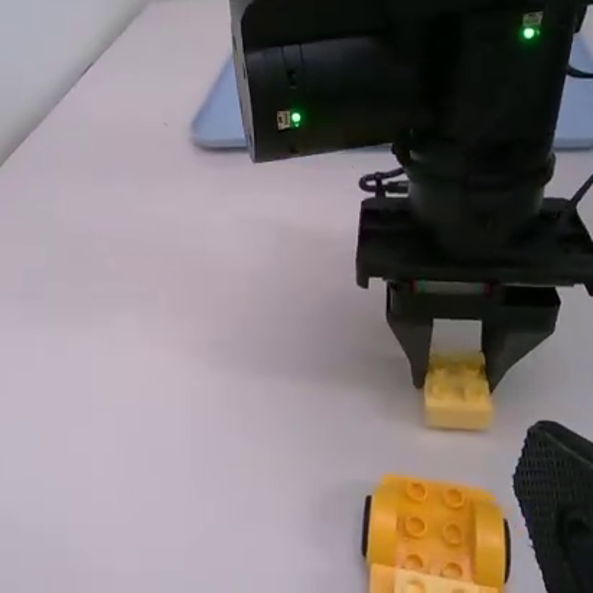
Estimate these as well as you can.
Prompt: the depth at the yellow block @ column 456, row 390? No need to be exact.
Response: ~29 cm.

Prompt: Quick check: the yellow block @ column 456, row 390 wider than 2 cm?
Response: Yes.

